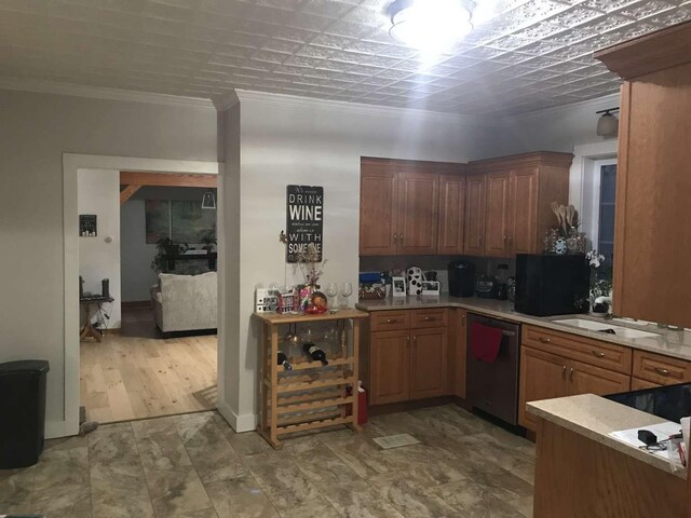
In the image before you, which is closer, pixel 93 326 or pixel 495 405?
pixel 495 405

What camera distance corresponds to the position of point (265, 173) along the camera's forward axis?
4219 millimetres

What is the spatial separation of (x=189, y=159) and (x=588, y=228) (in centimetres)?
316

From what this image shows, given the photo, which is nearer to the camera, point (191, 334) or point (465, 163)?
point (465, 163)

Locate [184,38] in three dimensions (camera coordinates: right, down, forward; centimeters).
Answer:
(-83, -113, 291)

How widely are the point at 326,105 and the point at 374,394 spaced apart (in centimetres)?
230

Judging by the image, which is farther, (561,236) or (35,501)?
(561,236)

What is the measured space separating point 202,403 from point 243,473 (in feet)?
4.88

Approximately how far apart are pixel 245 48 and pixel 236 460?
2556mm

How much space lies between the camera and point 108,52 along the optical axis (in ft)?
10.3

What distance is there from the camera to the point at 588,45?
303 cm

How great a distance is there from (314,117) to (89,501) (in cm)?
299

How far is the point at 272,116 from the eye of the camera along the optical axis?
422 cm

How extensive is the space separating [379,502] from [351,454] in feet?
2.16

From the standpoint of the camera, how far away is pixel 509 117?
5.06 metres

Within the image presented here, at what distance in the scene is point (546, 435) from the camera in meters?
2.04

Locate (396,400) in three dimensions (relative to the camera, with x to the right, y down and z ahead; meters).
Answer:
(0.42, 1.15, 4.60)

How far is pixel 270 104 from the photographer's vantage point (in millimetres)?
4195

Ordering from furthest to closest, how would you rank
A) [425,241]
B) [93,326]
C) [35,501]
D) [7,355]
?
1. [93,326]
2. [425,241]
3. [7,355]
4. [35,501]

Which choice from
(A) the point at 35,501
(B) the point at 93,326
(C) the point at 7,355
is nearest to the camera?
(A) the point at 35,501

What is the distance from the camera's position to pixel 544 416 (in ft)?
6.57

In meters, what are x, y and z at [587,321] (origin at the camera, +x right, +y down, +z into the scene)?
(1.74, 0.45, 4.07)

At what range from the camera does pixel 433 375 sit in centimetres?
474
